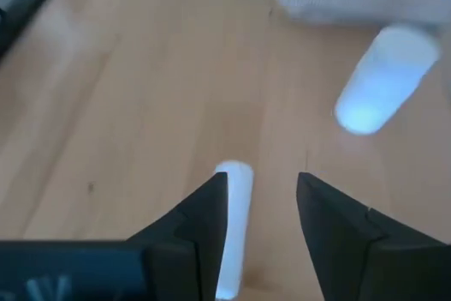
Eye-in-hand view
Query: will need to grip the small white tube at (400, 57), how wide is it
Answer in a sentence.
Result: In reality, the small white tube at (400, 57) is 3.8 cm wide.
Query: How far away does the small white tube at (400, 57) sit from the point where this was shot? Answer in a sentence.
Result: The distance between the lens and the small white tube at (400, 57) is 16.0 cm.
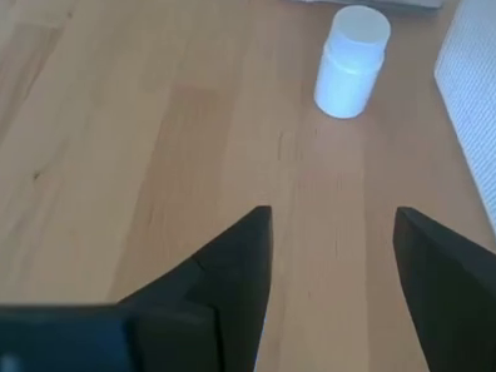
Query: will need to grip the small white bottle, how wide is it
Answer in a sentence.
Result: In reality, the small white bottle is 3.7 cm wide.
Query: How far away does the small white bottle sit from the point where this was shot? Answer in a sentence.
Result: The distance between the lens and the small white bottle is 24.7 cm.
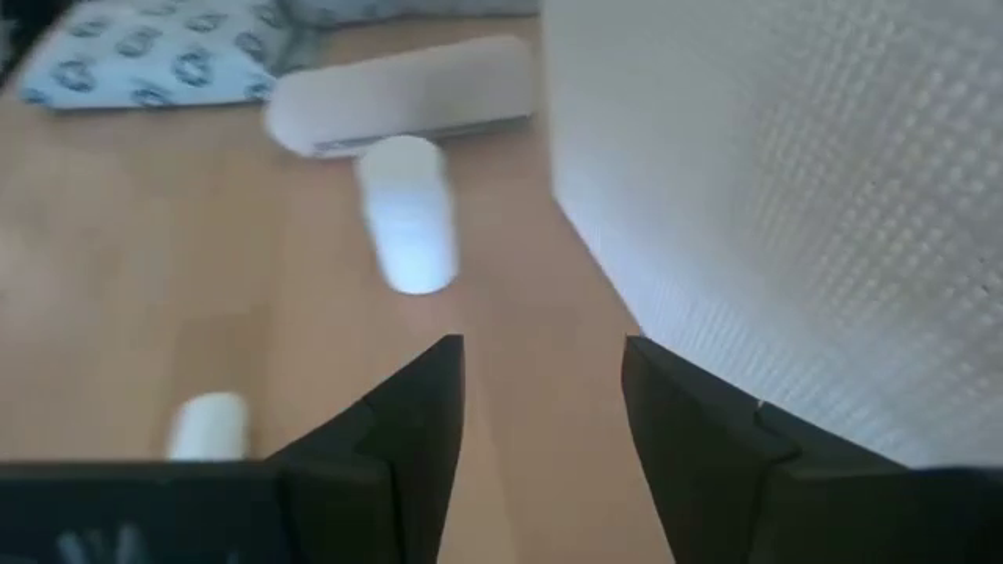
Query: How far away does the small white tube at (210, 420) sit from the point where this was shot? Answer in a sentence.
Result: The distance between the lens and the small white tube at (210, 420) is 19.4 cm.
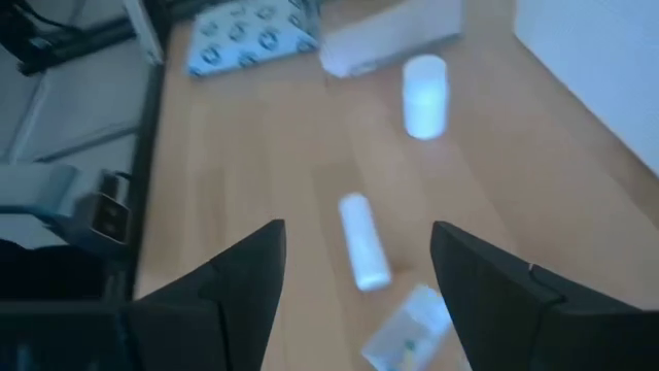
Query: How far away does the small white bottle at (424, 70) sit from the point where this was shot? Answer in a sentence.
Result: The distance between the lens and the small white bottle at (424, 70) is 27.8 cm.
